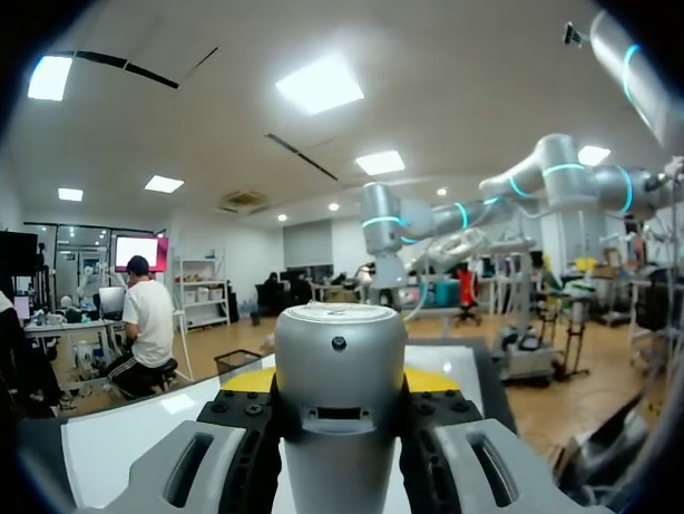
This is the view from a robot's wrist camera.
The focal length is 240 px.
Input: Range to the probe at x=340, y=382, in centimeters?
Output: approx. 6.9 cm
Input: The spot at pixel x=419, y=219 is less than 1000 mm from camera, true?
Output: yep
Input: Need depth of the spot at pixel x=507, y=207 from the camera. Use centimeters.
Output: approx. 65.3 cm
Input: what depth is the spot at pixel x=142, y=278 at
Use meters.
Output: approx. 1.237 m
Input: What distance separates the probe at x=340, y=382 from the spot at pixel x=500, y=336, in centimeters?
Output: approx. 254.0 cm
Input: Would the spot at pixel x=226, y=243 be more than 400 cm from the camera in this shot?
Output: yep
